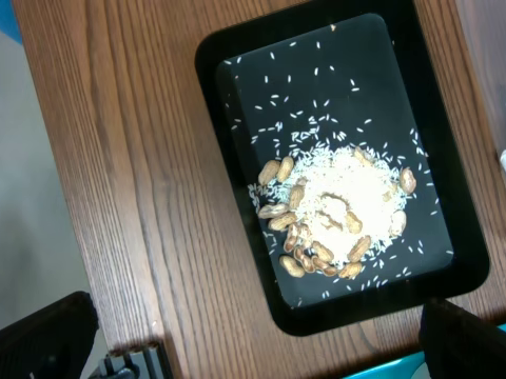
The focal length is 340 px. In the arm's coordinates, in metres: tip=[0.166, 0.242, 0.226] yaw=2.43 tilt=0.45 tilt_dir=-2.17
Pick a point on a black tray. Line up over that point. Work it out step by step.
Black tray: pixel (446, 273)
Where the gripper would land: (270, 223)
Gap right in the picture ≈ 0.163 m
Gap up in the picture ≈ -0.044 m
Picture right, in the arm's axes = (cos(yaw), sin(yaw)) = (cos(2.43), sin(2.43)) = (-0.757, 0.653)
Picture up, in the arm's axes = (-sin(yaw), cos(yaw)) = (-0.653, -0.757)
Move = gap right × picture right + gap up × picture up = 0.163 × (-0.757, 0.653) + (-0.044) × (-0.653, -0.757) = (-0.095, 0.140) m
Goal = tip + move = (0.166, 0.242) + (-0.095, 0.140) = (0.071, 0.382) m
Distance to move = √((-0.095)² + 0.140²) = 0.169 m
Lined up before the move (within 0.02 m)? 0.169 ≥ 0.02, so no
